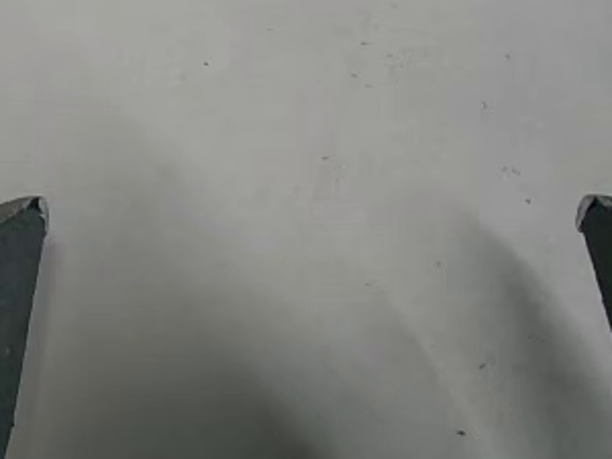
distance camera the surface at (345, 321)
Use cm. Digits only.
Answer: 11.6
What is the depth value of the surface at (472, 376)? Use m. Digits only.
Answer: 0.113
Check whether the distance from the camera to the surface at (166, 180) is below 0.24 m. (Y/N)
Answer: Y
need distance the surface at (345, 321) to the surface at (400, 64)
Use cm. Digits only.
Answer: 5.7
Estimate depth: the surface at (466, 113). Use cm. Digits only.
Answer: 14.5
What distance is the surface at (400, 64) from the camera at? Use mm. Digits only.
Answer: 150
